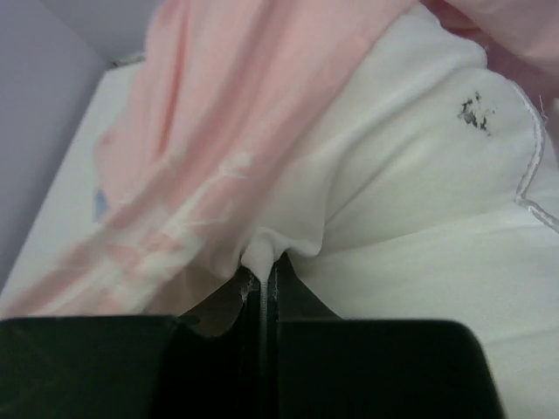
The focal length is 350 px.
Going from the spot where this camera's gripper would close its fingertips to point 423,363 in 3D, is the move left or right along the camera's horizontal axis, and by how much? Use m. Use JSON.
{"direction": "right", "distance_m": 0.018}

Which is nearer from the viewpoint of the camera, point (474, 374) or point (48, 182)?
point (474, 374)

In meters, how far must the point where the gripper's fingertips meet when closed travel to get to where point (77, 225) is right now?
0.526

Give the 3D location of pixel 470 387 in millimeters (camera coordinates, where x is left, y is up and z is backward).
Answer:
(-17, -15, -30)

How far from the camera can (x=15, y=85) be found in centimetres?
60.8

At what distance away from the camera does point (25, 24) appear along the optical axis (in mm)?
621

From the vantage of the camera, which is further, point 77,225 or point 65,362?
point 77,225

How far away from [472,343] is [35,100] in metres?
0.799

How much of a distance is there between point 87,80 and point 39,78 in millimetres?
95

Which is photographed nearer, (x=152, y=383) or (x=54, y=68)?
(x=152, y=383)

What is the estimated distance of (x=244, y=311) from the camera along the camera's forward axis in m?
0.084

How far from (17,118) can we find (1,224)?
19.2 cm

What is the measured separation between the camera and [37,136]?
2.101 feet

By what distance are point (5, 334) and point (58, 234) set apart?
2.118ft

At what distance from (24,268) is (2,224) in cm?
8.8

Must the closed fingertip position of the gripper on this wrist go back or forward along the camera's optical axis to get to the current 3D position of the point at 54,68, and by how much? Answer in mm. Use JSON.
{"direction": "forward", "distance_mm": 514}

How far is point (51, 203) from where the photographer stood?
0.628 m

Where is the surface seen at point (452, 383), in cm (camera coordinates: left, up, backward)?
(-1.5, -1.5, -3.0)

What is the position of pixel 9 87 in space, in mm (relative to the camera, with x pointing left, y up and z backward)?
(478, 219, -600)

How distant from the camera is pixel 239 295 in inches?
3.68

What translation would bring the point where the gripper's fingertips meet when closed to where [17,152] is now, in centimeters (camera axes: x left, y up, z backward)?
(46.8, 12.6, -46.2)

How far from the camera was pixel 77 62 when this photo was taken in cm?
70.1

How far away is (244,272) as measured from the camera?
4.49 inches

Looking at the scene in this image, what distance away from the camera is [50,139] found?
0.658m
